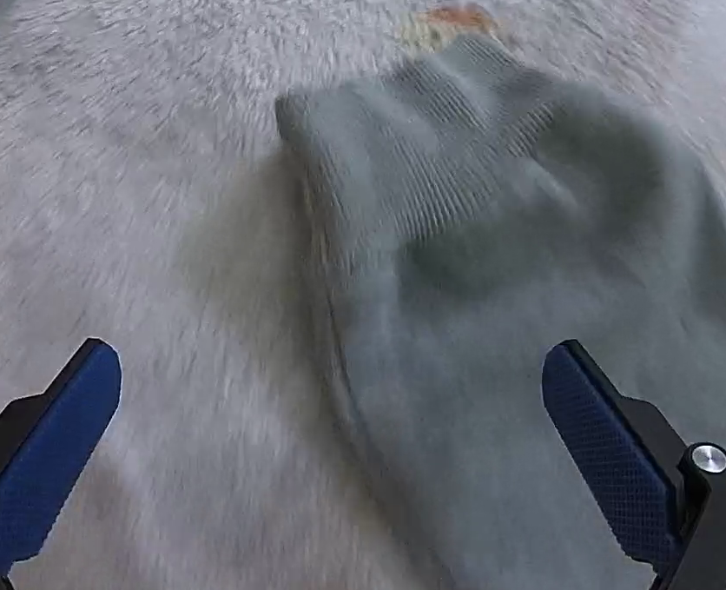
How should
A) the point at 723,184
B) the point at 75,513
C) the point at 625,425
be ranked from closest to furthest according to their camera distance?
the point at 625,425 → the point at 75,513 → the point at 723,184

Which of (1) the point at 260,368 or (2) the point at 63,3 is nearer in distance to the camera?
(1) the point at 260,368

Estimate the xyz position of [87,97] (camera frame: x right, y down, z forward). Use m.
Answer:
(-0.098, -0.067, 0.161)

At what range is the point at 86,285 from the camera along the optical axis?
15.0 centimetres

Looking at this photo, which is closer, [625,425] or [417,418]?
[625,425]

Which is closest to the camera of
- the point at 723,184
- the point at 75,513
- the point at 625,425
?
the point at 625,425

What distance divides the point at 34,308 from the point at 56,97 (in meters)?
0.078

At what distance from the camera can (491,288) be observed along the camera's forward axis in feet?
0.490

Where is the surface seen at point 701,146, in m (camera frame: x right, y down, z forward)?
(0.126, -0.048, 0.163)

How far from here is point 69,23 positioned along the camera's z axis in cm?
16.7

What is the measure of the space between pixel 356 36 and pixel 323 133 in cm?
4.3

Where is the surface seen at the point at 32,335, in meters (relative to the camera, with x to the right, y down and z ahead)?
(-0.105, 0.018, 0.147)

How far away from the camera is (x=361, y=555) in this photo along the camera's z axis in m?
0.140

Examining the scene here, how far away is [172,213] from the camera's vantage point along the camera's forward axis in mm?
155

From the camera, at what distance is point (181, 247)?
153mm

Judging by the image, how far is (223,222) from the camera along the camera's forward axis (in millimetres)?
154

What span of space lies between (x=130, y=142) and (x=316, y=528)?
13.3 centimetres

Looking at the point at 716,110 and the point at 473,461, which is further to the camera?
the point at 716,110

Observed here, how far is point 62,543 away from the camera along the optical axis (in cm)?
13.6

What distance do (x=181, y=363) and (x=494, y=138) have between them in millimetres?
116

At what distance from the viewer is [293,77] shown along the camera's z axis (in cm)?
16.1
